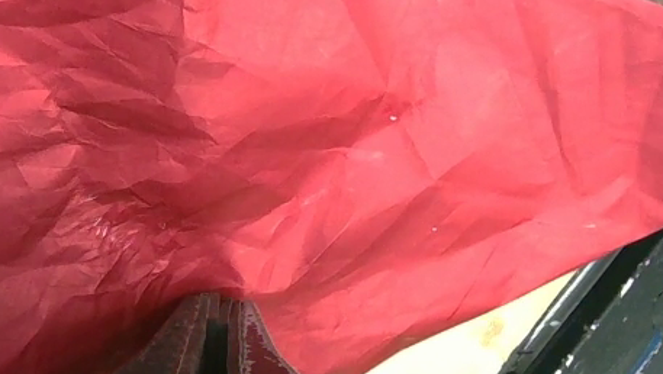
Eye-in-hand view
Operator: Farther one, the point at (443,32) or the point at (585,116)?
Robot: the point at (585,116)
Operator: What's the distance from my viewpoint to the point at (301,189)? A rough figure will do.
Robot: approximately 15 cm
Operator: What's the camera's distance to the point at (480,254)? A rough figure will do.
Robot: approximately 19 cm
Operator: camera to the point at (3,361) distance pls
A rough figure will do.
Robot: approximately 12 cm
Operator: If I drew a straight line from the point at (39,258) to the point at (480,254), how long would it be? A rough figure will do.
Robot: approximately 12 cm
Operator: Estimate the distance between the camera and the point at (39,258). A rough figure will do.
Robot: approximately 12 cm
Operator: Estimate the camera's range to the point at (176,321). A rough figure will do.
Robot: approximately 12 cm
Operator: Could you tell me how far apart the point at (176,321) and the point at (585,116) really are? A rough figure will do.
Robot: approximately 13 cm
